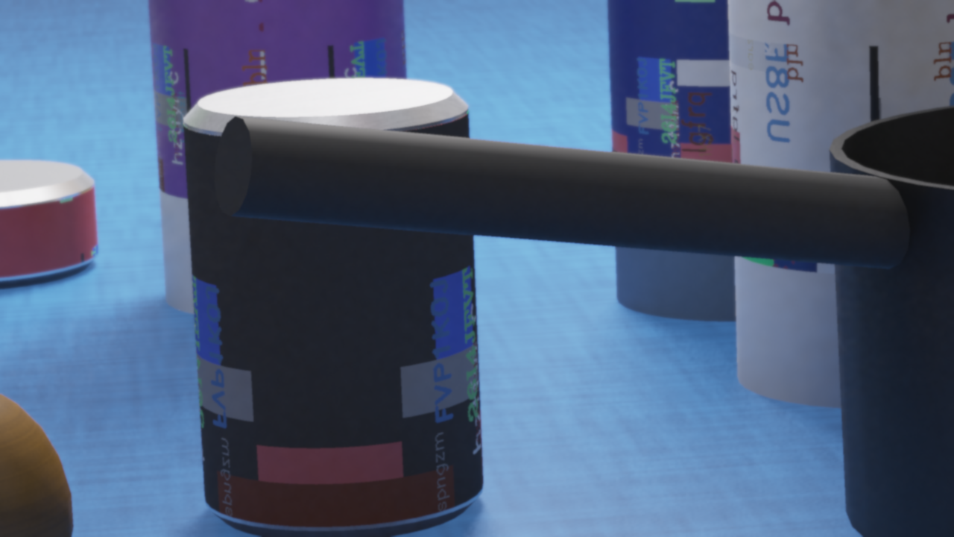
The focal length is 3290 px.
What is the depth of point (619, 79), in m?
1.095
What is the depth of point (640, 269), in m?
1.099
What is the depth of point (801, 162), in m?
0.953
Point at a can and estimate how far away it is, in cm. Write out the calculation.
Pixel: (332, 338)
Endpoints: (193, 314), (476, 303)
Apparent span = √((476 - 193)² + (314 - 303)²) = 283 px
Real span ≈ 7.3 cm
Distance = focal length · real span / apparent span = 3290 · 7.3 / 283 = 84.9 cm
